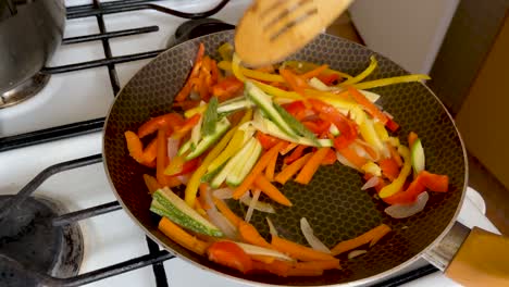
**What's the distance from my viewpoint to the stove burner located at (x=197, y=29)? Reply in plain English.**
It's about 28.1 inches away.

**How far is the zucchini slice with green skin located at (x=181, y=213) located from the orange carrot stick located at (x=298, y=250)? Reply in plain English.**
It comes to 3.6 inches.

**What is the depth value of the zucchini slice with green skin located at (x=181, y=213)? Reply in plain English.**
It's roughly 22.1 inches from the lens.

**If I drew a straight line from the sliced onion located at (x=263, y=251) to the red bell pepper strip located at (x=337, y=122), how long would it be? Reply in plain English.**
roughly 6.0 inches

